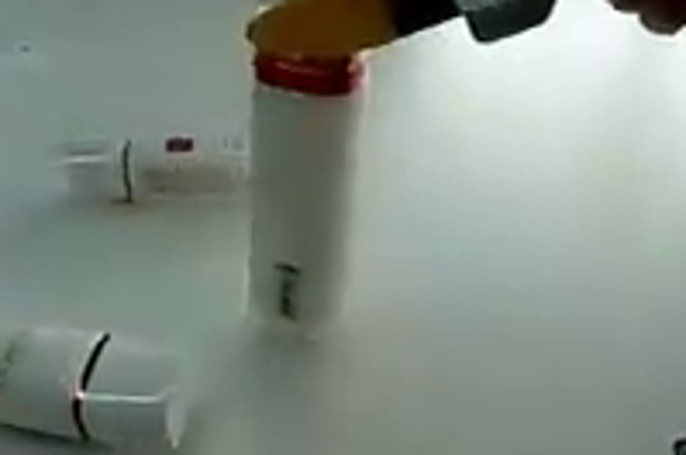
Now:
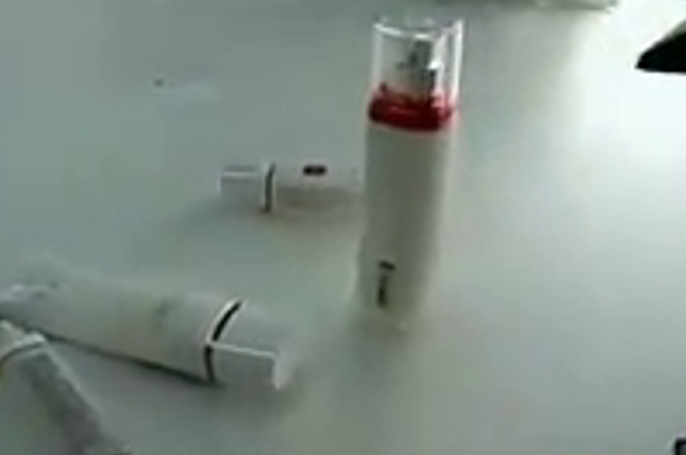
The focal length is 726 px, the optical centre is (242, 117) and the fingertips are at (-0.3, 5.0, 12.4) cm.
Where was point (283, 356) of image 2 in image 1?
[174, 402]
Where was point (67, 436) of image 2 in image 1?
out of view
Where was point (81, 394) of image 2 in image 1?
out of view
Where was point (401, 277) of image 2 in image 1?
[309, 281]
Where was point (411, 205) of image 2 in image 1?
[317, 192]
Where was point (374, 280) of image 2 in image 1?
[272, 286]
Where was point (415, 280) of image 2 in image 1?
[326, 283]
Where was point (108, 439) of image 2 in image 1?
out of view
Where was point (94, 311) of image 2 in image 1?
out of view
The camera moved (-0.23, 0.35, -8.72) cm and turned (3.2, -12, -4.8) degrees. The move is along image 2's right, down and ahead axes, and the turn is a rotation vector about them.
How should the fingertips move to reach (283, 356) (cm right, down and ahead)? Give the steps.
Same point in image 1: (174, 402)
Lens distortion: large, but it mostly cancels out here
With the camera's turn undone = (174, 402) rotated by (-3.2, 12, 4.8) degrees = (301, 449)
Shift in y = 449 − 356 = 93 px
Pixels from centre = 449 − 117 = 332 px
Depth = (focal length × move down − pixels from centre × move ahead) ÷ shift = (726 × 0.35 − 332 × (-8.72)) ÷ 93 = (254.1 − (-2895.04)) ÷ 93 = 3149.14 ÷ 93 = 33.9 cm
Right of the camera ≈ 2.0 cm
Down from the camera ≈ 11.6 cm
From the fingertips = (right, down, depth) − fingertips = (2.0, 11.6, 33.9) − (-0.3, 5.0, 12.4) = (2.3, 6.6, 21.5) cm
Between the fingers? no
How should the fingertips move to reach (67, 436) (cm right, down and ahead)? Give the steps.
Same point in image 1: out of view, so can't triangulate
Depth by eye ≈ 27.5 cm
Right of the camera ≈ -7.3 cm
Down from the camera ≈ 13.2 cm
From the fingertips = (right, down, depth) − fingertips = (-7.3, 13.2, 27.5) − (-0.3, 5.0, 12.4) = (-7.0, 8.2, 15.1) cm
Between the fingers? no
